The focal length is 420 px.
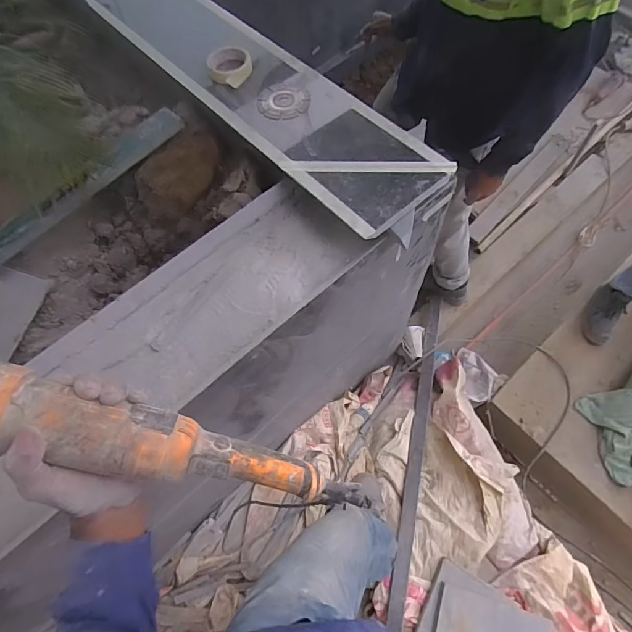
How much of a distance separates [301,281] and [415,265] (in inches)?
13.59

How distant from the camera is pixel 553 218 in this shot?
172.5 centimetres

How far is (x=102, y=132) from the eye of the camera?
84.7cm

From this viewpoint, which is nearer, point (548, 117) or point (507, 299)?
point (548, 117)

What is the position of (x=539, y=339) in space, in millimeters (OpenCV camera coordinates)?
(955, 99, 1808)

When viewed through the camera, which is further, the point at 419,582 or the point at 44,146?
the point at 419,582

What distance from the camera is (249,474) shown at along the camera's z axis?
0.40 meters

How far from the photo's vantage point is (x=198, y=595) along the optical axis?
3.863 feet

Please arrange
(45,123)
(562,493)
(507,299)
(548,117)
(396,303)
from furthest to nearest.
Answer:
1. (507,299)
2. (562,493)
3. (396,303)
4. (548,117)
5. (45,123)

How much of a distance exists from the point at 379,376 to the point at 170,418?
1.23m

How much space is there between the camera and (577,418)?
153.3 cm

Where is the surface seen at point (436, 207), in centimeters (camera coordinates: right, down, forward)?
(22.5, -20.3, 79.4)

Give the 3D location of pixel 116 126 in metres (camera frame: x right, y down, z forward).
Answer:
(-0.411, -0.389, 0.869)

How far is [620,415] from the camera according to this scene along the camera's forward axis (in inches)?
57.65

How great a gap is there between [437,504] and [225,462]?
107.8cm

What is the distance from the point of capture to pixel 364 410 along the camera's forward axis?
4.792ft

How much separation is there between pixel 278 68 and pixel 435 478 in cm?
119.0

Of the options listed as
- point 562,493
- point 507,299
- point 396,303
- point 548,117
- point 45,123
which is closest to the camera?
point 45,123

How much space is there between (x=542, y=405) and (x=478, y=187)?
3.086 ft

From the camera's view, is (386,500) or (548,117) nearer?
(548,117)

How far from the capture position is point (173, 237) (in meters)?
0.89

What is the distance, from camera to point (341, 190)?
0.73m

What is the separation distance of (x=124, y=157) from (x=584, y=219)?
1892 mm
